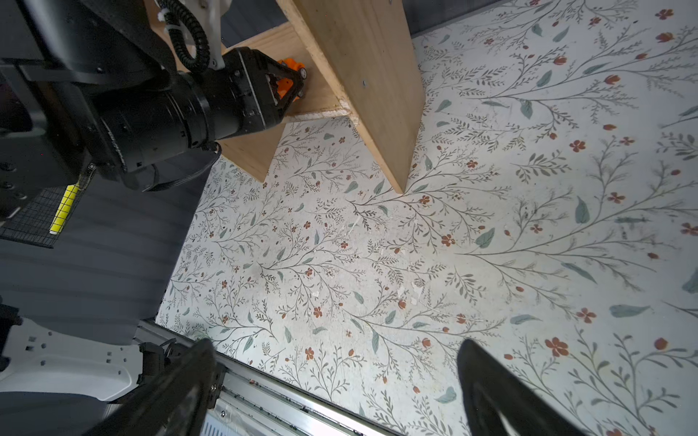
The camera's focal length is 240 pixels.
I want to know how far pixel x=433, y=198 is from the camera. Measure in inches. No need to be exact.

16 inches from the camera.

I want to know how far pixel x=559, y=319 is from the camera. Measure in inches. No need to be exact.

11 inches from the camera.

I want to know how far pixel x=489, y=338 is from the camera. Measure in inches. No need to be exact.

12 inches from the camera.

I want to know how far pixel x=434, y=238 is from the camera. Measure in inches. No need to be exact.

15 inches from the camera.

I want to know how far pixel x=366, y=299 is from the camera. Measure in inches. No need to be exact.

16 inches from the camera.

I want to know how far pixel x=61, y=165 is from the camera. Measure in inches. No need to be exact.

6 inches from the camera.

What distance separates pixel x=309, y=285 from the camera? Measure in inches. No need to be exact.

Pixel x=309, y=285 sits about 19 inches away.

